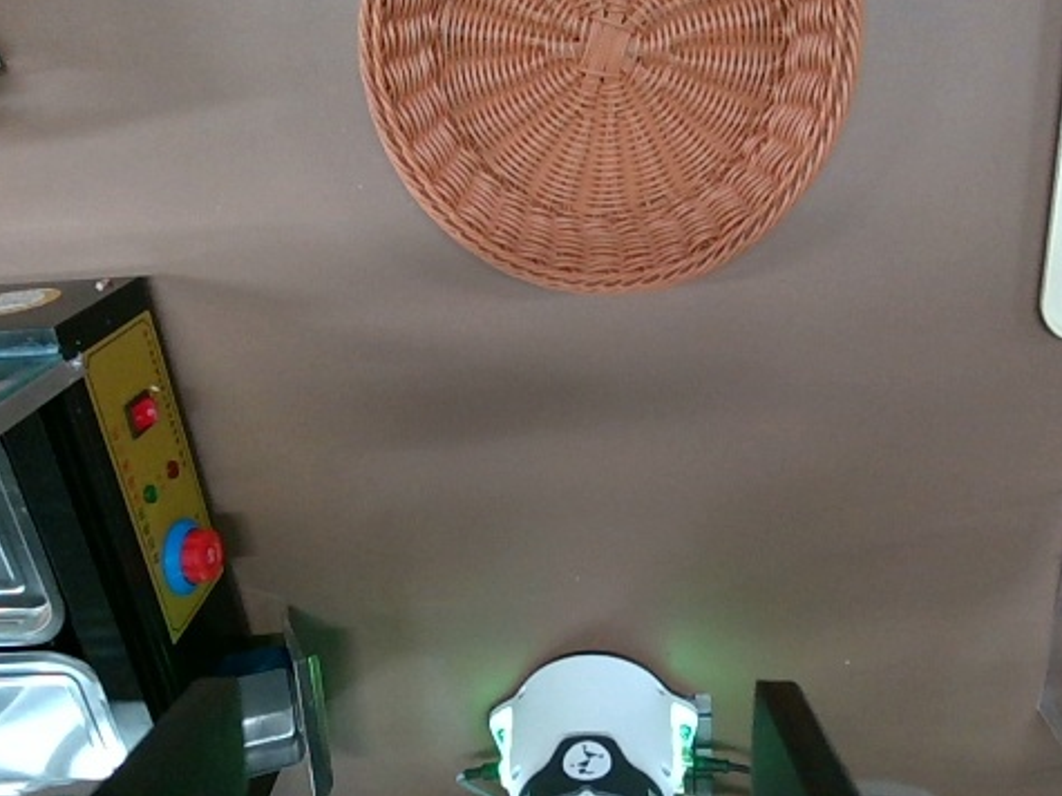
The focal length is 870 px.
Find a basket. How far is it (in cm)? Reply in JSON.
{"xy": [611, 52], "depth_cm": 54.5}
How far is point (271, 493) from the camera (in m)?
0.709
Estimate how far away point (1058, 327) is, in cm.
61.6
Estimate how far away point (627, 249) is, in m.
0.579
